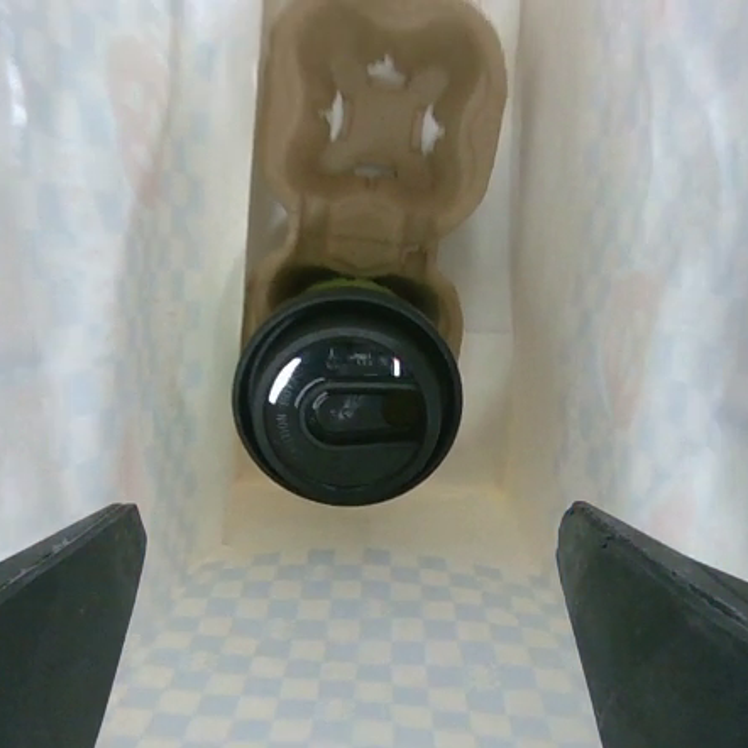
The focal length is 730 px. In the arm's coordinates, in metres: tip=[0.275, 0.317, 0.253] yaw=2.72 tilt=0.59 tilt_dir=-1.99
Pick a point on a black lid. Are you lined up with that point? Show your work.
Black lid: at (346, 379)
Spot straight below the gripper: (352, 369)
Error right in the picture ≈ -0.003 m
Error up in the picture ≈ -0.003 m
Picture right, in the arm's axes = (cos(yaw), sin(yaw)) = (cos(2.72), sin(2.72)) = (-0.912, 0.409)
Picture up, in the arm's axes = (-sin(yaw), cos(yaw)) = (-0.409, -0.912)
Move = error right × picture right + error up × picture up = -0.003 × (-0.912, 0.409) + (-0.003) × (-0.409, -0.912) = (0.004, 0.002) m
New position = tip + move = (0.275, 0.317) + (0.004, 0.002) = (0.279, 0.319) m
Distance to move = √(0.004² + 0.002²) = 0.004 m
Lined up (within 0.02 m)? 0.004 < 0.02, so yes
